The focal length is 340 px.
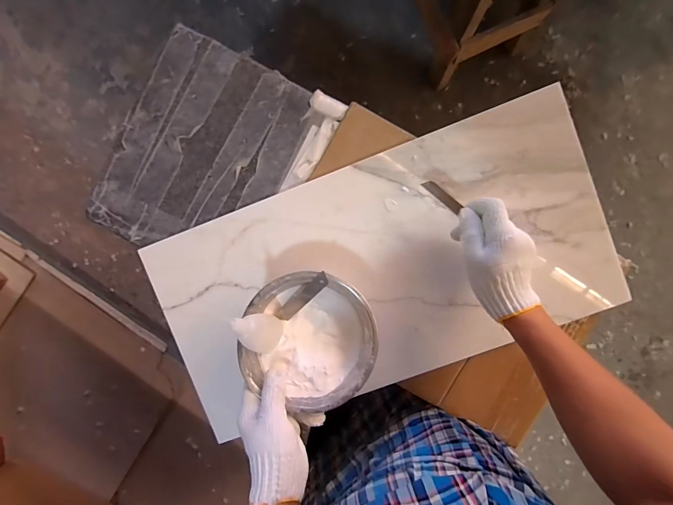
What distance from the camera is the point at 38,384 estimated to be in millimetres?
1046

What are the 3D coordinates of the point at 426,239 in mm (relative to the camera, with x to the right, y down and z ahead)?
(122, -18, 464)

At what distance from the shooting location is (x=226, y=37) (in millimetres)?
1174

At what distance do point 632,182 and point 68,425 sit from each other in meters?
1.969

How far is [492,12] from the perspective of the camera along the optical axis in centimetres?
109.7

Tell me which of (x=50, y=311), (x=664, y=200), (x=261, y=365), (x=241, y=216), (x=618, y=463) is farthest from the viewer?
(x=664, y=200)

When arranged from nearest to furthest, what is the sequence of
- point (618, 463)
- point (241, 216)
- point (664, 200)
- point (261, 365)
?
point (618, 463), point (261, 365), point (241, 216), point (664, 200)

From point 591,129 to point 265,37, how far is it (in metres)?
1.146

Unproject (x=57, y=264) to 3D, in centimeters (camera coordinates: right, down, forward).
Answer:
(-95.2, 4.2, 116.7)

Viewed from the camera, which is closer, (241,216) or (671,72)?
(241,216)

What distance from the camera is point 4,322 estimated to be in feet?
3.388

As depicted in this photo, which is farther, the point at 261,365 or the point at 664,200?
the point at 664,200

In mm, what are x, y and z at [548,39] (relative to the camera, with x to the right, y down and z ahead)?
(696, -700, 1124)

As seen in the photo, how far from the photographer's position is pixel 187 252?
47.7cm

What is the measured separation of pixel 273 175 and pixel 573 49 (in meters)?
1.231

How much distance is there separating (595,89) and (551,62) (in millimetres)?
181

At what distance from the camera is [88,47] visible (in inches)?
47.17

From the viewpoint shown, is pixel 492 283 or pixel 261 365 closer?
pixel 492 283

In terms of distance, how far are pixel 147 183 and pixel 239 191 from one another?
0.132m

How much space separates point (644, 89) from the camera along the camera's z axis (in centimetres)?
115.5

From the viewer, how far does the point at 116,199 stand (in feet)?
1.602

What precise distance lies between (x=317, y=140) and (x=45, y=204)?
4.086 ft

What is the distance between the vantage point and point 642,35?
1141 millimetres
